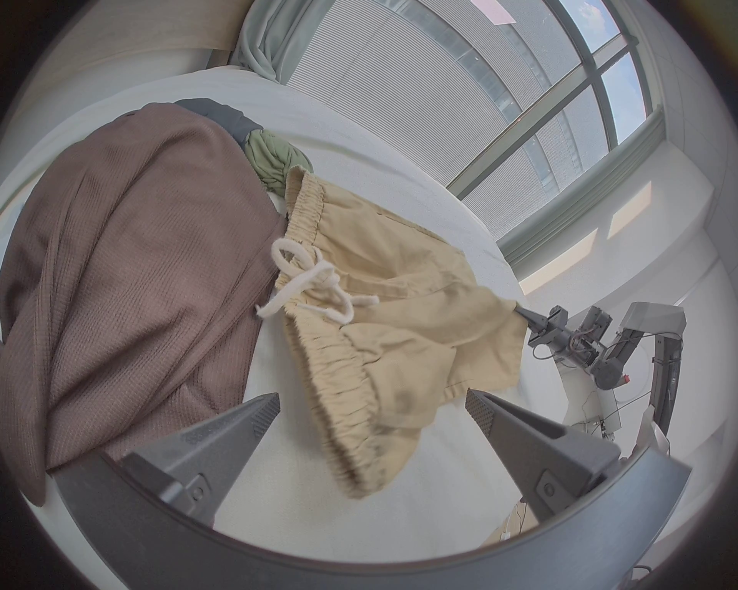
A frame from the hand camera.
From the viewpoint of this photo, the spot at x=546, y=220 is 1327 mm away.
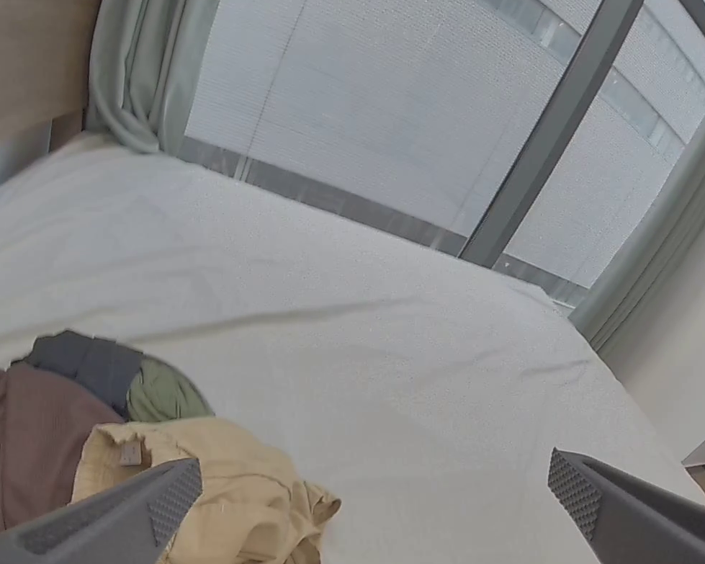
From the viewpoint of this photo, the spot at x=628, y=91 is 1248 mm away.
